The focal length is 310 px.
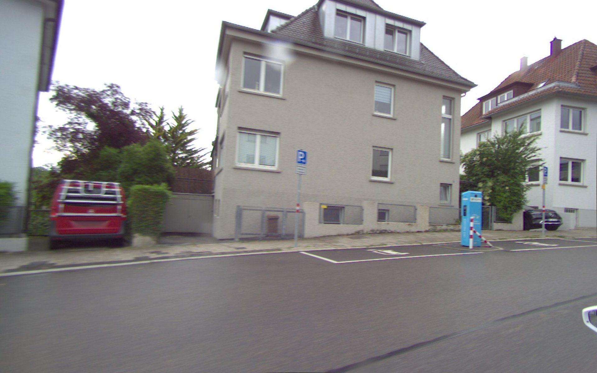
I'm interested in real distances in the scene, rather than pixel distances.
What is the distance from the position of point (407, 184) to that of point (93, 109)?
17.9m

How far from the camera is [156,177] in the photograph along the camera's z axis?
15277mm

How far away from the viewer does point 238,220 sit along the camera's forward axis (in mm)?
10805

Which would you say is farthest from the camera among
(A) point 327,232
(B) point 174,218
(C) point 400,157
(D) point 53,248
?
(B) point 174,218

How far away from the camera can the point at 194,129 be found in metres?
28.8

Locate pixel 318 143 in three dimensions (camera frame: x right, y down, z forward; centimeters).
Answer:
(79, -191, 1355)

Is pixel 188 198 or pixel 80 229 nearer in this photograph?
pixel 80 229

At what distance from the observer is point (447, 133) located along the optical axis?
54.2 ft

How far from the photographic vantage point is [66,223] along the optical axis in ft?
27.3

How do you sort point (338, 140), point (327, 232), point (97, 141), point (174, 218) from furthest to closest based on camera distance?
1. point (174, 218)
2. point (97, 141)
3. point (338, 140)
4. point (327, 232)

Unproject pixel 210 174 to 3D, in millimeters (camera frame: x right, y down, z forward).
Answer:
(-5815, -885, 19759)

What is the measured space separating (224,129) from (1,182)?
21.8 ft

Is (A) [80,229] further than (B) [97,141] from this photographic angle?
No

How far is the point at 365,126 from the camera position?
565 inches

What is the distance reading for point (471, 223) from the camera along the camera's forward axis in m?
10.2

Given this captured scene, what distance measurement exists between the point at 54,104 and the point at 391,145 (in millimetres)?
17532

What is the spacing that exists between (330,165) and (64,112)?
53.5 ft

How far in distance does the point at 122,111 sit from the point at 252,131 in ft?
27.3

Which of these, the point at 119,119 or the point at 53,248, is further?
the point at 119,119

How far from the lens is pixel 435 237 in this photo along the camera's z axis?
459 inches

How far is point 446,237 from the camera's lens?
11665 millimetres

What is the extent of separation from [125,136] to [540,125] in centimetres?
2495

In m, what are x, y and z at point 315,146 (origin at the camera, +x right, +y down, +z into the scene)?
(0.63, -1.78, 13.46)
